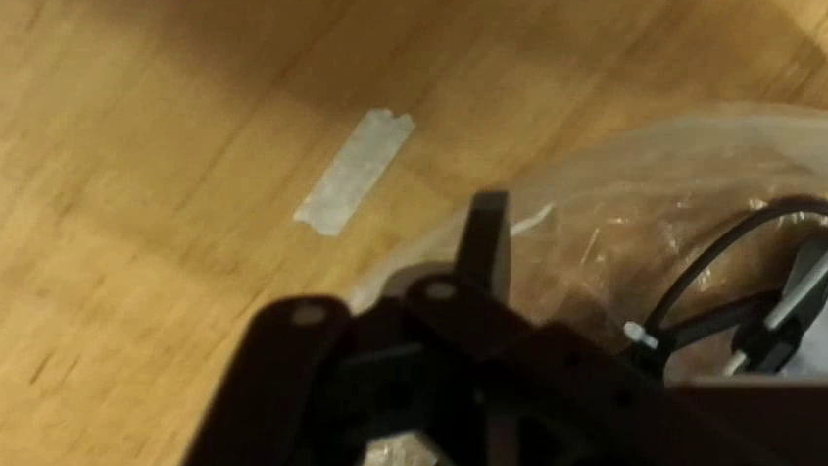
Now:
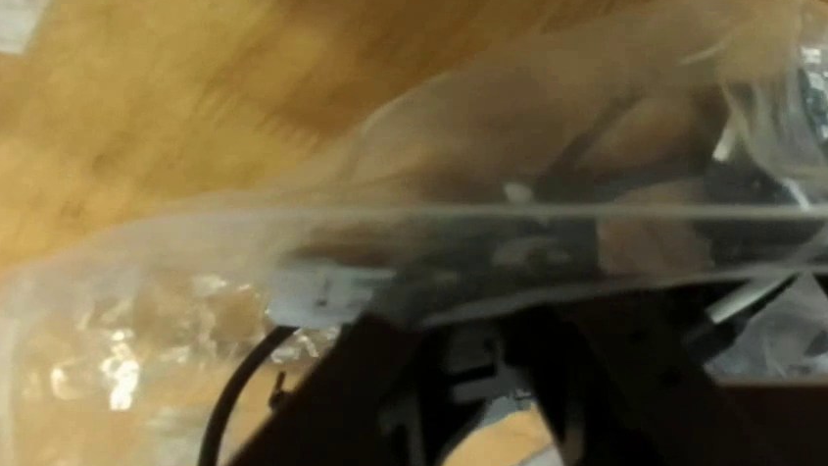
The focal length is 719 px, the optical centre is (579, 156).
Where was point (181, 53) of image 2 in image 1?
[432, 231]
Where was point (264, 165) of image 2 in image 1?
hidden
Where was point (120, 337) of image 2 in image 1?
hidden
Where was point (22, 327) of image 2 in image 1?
hidden
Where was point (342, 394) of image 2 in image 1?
on the gripper
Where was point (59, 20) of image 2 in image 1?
[364, 212]
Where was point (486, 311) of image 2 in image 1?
on the gripper
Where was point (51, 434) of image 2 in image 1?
out of view
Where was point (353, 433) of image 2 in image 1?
on the gripper
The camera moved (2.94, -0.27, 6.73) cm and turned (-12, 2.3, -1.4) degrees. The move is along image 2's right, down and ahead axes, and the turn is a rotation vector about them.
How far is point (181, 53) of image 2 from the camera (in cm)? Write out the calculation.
Match in image 1: (432, 231)
Lens distortion: small
Corrected for the turn = (432, 231) rotated by (12, -2.3, 1.4) degrees = (402, 76)
Shift in x = 402 - 181 = 221 px
Pixels from centre = 402 - 579 = -177 px
Depth = (focal length * move right - pixels from centre * move ahead) / shift = (719 * 2.94 - (-177) * 6.73) / 221 = (2113.86 - (-1191.21)) / 221 = 3305.07 / 221 = 15.0 cm
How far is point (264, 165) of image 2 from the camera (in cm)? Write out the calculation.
Match in image 1: hidden, so can't triangulate
Depth ~ 17.0 cm
